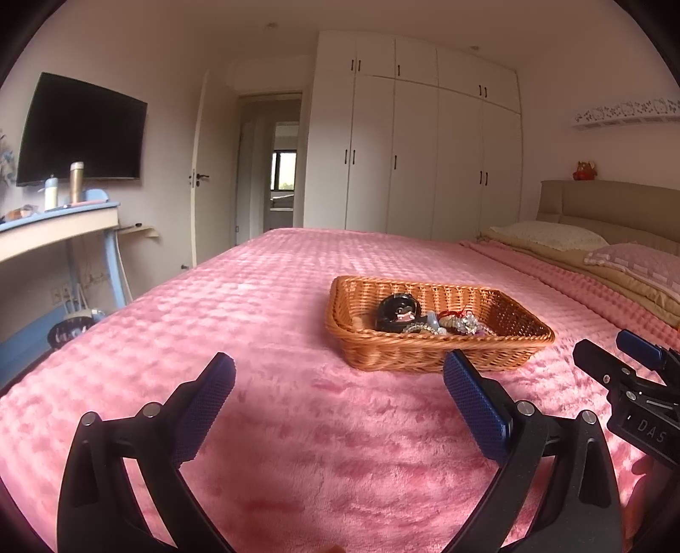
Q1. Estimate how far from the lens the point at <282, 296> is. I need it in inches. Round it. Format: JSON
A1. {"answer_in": 18}

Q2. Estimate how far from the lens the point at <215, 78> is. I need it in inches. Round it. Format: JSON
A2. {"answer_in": 68}

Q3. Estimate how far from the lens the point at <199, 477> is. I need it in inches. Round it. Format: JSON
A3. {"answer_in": 5}

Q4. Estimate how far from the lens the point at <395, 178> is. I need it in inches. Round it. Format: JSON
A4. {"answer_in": 82}

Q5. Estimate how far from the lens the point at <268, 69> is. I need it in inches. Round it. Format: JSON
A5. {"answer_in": 85}

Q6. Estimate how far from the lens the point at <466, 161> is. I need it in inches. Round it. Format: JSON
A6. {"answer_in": 79}

